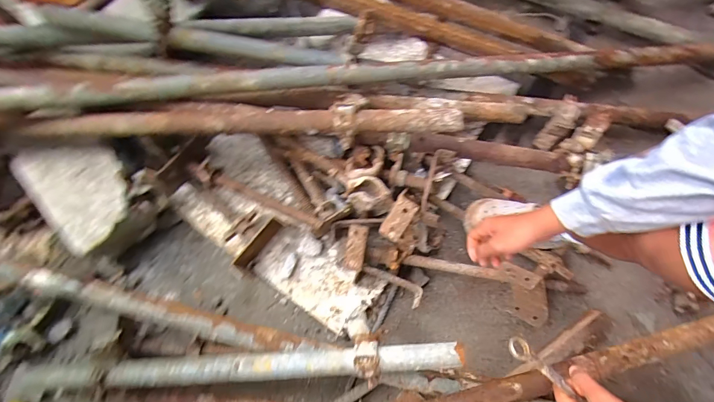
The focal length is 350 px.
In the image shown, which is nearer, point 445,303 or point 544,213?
point 544,213

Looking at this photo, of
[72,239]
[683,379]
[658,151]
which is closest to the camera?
[658,151]

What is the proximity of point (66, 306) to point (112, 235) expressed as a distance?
0.900 ft

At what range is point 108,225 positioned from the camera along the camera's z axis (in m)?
0.803

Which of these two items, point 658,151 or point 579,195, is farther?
point 579,195

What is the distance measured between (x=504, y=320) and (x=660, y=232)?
1.821 ft

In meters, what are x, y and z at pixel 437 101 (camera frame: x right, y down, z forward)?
(0.203, -0.250, 0.892)

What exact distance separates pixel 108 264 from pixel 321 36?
32.32 inches

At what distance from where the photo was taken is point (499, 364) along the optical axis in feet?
2.933

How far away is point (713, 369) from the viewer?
2.939 ft

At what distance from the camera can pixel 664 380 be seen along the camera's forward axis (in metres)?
0.900

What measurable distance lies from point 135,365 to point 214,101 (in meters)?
0.596

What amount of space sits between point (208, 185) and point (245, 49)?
0.336 metres

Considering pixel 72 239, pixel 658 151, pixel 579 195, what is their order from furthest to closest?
pixel 72 239
pixel 579 195
pixel 658 151

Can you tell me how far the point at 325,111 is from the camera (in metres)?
0.746

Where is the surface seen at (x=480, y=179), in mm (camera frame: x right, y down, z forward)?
(353, -61, 1008)

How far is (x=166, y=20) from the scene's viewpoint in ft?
2.657

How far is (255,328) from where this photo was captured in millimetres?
779

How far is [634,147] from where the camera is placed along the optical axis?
1018mm

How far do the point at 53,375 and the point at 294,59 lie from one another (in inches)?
34.66

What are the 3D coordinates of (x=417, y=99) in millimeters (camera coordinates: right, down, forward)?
(151, -256, 891)

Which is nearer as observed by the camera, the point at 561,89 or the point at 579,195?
the point at 579,195

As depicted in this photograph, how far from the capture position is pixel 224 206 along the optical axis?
93.6cm
